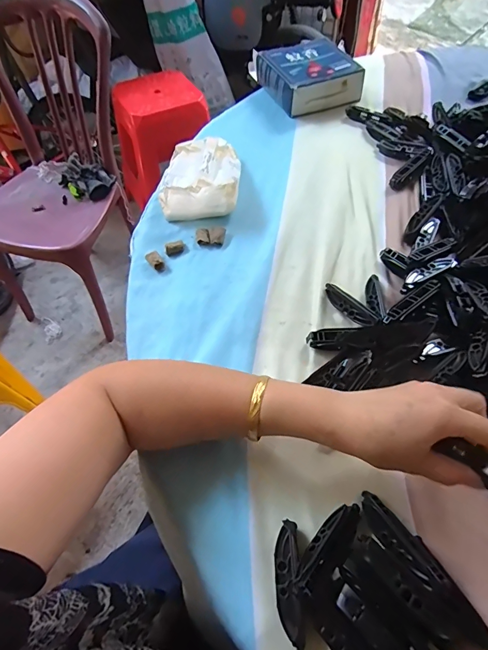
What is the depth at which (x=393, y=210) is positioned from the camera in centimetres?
52.8

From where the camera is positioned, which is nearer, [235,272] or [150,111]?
[235,272]

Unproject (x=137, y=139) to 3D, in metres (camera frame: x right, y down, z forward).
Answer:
(-0.400, -0.695, 1.443)

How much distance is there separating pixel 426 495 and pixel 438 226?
1.073 feet

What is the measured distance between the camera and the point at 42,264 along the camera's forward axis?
1678 mm

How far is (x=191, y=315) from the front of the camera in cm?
43.8

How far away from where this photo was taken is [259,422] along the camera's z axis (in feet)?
0.982

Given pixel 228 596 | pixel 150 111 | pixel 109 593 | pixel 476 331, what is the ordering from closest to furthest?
pixel 109 593, pixel 228 596, pixel 476 331, pixel 150 111

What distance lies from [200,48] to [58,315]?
148.7 cm

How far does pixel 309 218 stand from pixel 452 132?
0.243 metres

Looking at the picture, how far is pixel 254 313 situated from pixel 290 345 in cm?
5.5

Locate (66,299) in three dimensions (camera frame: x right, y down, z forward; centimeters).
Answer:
(-72.6, -10.2, 157.3)

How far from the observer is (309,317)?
43.1 cm

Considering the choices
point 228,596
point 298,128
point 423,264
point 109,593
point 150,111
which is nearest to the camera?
point 109,593

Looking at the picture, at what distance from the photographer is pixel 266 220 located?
20.39 inches

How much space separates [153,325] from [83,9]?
95.6 cm

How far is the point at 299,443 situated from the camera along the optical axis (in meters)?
0.351

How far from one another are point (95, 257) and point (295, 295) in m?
1.428

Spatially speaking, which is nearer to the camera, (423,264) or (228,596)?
(228,596)

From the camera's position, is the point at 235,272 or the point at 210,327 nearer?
the point at 210,327

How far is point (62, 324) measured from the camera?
1.494 metres

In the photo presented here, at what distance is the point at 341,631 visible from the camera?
269 millimetres

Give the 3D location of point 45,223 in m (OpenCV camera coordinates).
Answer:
(-0.612, -0.312, 1.189)
